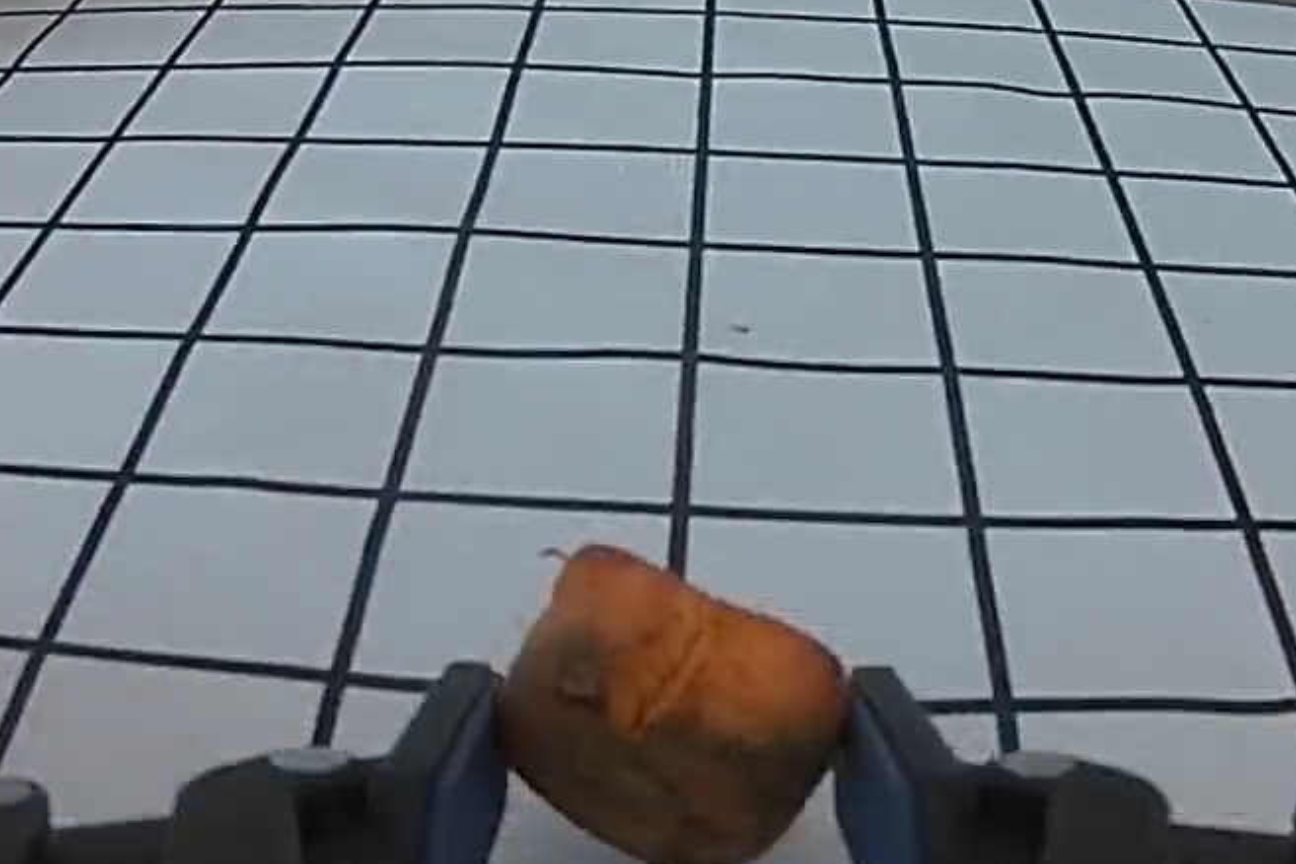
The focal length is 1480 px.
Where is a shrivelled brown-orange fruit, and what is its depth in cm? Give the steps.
Location: (669, 738)
Edge pixels: (523, 643), (812, 794)
Size in the image = √((812 − 523)² + (794 − 643)²) = 326 px
True size ≈ 3.0 cm
Distance from the camera = focal length × true size ÷ size in the image = 1480 × 3.0 ÷ 326 = 13.6 cm
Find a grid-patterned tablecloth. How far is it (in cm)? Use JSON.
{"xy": [1105, 279], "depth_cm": 29.1}
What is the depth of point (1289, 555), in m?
0.224
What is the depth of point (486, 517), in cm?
23.0
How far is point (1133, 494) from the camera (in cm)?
23.7
